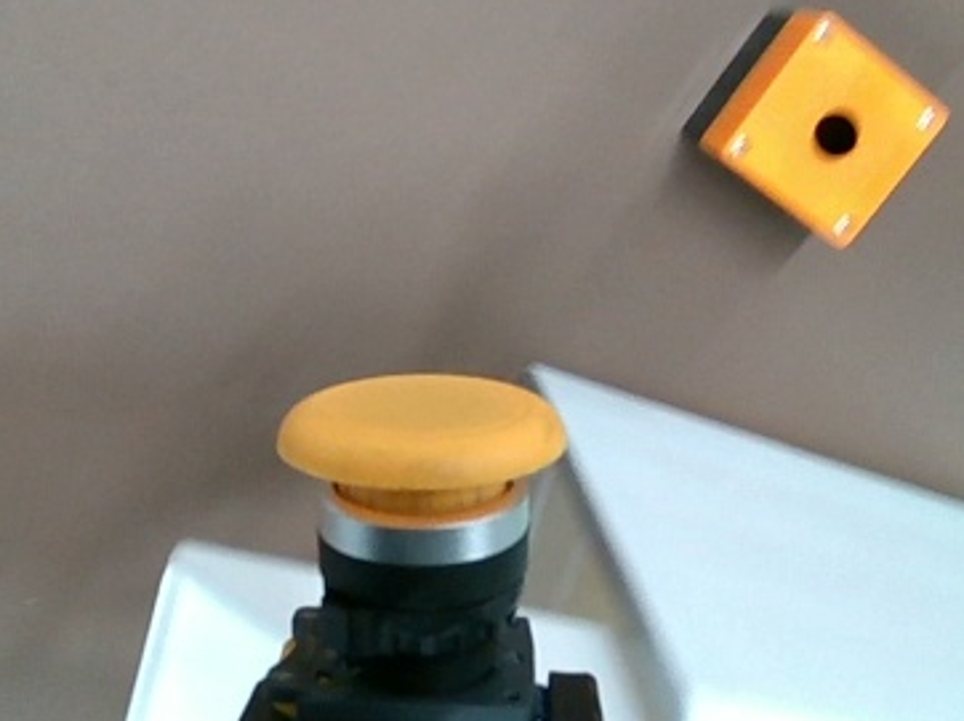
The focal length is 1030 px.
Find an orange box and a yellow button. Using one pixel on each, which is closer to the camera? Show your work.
Orange box: pixel (813, 113), depth ≈ 44.9 cm
Yellow button: pixel (411, 442), depth ≈ 13.5 cm
Comparison: 13.5 < 44.9
Closer to the camera: yellow button
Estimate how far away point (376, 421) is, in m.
0.142
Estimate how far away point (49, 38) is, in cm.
45.8
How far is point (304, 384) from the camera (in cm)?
53.0
